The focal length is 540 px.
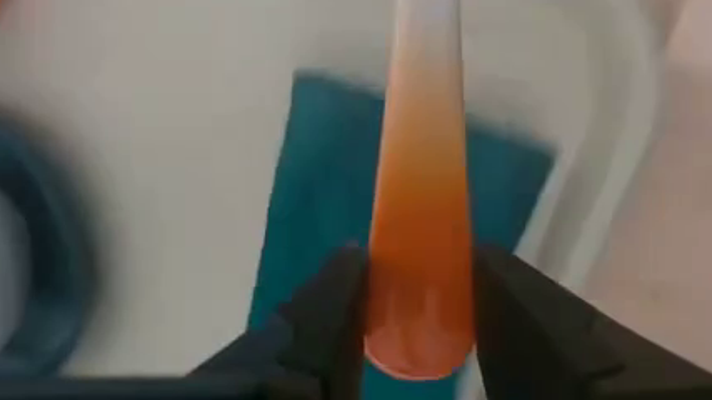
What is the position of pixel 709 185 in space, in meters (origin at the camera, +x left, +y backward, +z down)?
(-0.143, -0.214, -0.006)

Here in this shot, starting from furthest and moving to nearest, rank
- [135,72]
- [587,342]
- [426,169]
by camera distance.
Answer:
1. [135,72]
2. [426,169]
3. [587,342]

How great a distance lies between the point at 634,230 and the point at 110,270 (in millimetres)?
294

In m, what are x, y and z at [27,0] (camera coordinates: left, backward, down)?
(0.191, -0.311, -0.116)

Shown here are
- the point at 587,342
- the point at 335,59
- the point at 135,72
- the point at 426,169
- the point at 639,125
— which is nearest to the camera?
the point at 587,342

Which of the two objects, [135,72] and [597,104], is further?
[135,72]

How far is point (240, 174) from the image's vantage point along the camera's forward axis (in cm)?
29.2

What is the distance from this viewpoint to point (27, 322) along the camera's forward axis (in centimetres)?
33.1

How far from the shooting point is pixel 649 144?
0.213 metres

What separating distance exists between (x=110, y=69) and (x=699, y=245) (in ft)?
1.007

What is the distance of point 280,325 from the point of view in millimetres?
71

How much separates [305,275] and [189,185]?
0.086 meters

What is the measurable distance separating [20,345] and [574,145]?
0.335 metres

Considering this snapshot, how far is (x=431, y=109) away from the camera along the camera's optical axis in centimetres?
9.8

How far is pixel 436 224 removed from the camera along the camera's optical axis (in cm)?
9.8

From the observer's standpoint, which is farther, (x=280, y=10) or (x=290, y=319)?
(x=280, y=10)

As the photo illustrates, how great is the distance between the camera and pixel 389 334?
98 millimetres

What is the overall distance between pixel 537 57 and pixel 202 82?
169 millimetres

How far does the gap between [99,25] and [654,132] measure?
28.4 cm

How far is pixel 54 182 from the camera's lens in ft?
1.063

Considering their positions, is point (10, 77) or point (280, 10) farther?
point (10, 77)

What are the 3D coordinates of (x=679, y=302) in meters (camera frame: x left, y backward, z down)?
(-0.140, -0.232, 0.044)

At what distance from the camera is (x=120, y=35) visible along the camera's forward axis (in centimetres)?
29.4
